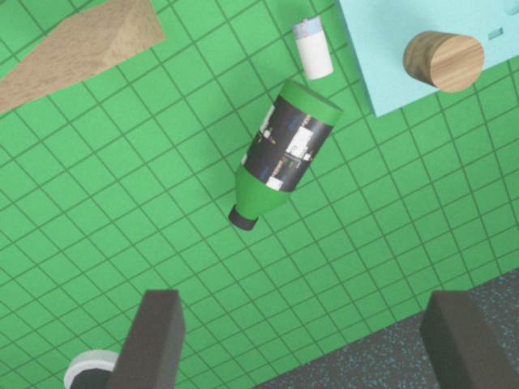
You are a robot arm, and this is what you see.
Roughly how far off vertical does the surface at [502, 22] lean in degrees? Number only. 90
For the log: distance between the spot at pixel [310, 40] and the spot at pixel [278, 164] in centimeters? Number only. 11
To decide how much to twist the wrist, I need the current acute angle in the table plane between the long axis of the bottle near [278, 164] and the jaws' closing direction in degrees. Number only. 61
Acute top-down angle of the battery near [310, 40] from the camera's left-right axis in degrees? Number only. 71
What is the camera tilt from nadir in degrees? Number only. 26
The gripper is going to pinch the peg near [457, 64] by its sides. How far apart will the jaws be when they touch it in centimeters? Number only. 4
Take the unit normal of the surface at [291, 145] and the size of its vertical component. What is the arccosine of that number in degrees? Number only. 7
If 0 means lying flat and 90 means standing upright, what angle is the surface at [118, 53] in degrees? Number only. 90
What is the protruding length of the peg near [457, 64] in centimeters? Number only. 6
